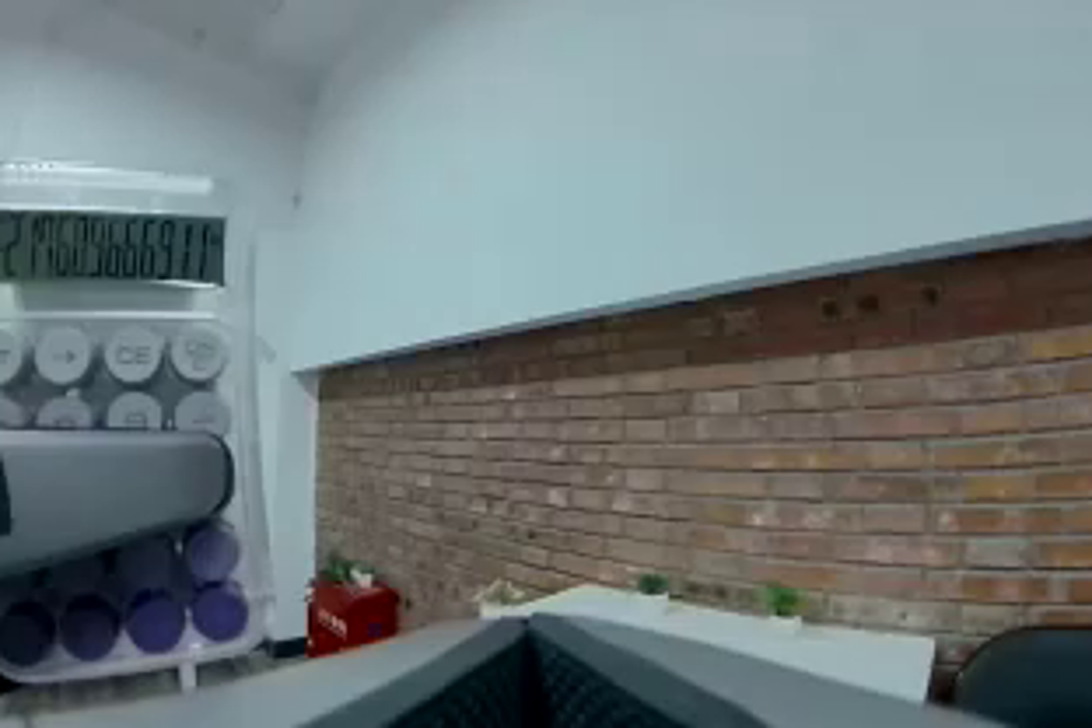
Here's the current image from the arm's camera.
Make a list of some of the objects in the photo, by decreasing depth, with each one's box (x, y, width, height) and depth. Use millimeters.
red box: [304, 581, 95, 77], 1725 mm
white table: [504, 584, 430, 120], 658 mm

